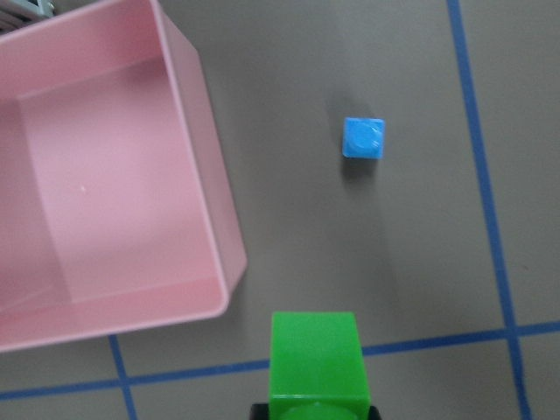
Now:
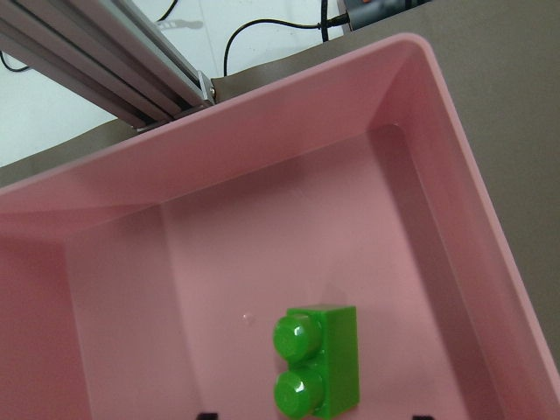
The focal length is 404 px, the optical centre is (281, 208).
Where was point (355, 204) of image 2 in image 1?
[160, 110]
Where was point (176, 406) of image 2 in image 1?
[36, 249]
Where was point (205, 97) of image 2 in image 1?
[41, 12]
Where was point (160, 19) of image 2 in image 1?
out of view
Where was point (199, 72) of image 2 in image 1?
out of view
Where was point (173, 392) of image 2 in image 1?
[34, 240]
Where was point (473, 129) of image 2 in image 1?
[247, 57]
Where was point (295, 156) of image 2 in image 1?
[118, 67]
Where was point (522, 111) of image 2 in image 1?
[281, 46]
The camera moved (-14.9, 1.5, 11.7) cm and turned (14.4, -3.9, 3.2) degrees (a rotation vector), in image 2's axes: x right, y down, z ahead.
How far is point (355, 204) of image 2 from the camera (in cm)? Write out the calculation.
In image 1: (160, 110)
Lens distortion: small
With the camera's turn undone = (160, 110) rotated by (-14.4, 3.9, -3.2) degrees = (190, 220)
Shift in x = 190 - 355 = -165 px
Pixels from centre = 190 - 281 = -91 px
Depth = (focal length × move right - pixels from centre × move ahead) / shift = (404 × (-14.9) - (-91) × 11.7) / (-165) = (-6019.6 - (-1064.7)) / (-165) = -4954.9 / (-165) = 30.0 cm
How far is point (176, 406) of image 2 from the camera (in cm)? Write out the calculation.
In image 1: (36, 249)
Lens distortion: small
With the camera's turn undone = (36, 249) rotated by (-14.4, 3.9, -3.2) degrees = (64, 366)
Shift in x = 64 - 176 = -112 px
Pixels from centre = 64 - 281 = -217 px
Depth = (focal length × move right - pixels from centre × move ahead) / shift = (404 × (-14.9) - (-217) × 11.7) / (-112) = (-6019.6 - (-2538.9)) / (-112) = -3480.7 / (-112) = 31.1 cm
